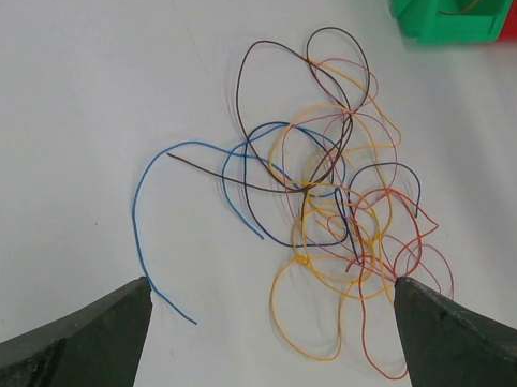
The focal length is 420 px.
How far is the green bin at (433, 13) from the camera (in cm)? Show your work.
Real size ≈ 13.6 cm
Edges: (392, 10), (507, 10)
Apparent size = 507 − 392 = 115 px
Distance from the camera = focal length × real size ÷ apparent size = 420 × 13.6 ÷ 115 = 49.7 cm
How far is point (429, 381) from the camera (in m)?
0.117
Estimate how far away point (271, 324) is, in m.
0.379
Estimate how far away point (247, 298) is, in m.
0.376
